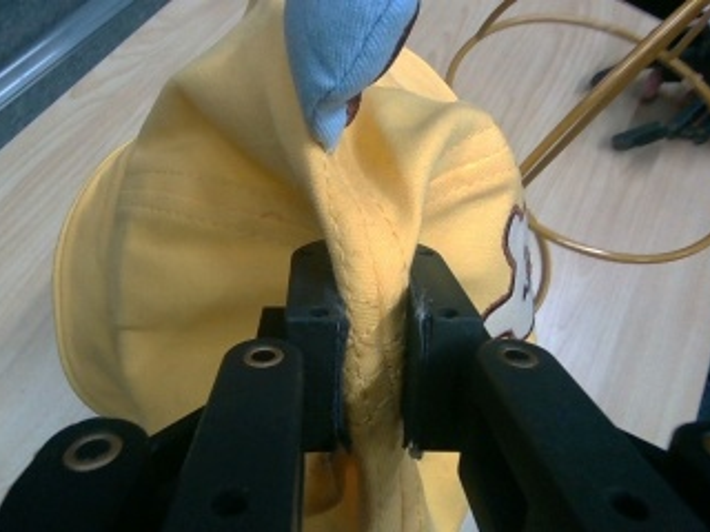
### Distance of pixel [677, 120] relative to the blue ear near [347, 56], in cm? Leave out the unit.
51.2

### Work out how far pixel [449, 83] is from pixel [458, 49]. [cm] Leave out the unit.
5.2

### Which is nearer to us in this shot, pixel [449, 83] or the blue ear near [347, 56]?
blue ear near [347, 56]

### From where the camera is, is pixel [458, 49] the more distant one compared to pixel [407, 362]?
Yes.

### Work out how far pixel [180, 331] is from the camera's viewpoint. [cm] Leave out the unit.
15.1

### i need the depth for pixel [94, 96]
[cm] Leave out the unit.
42.1

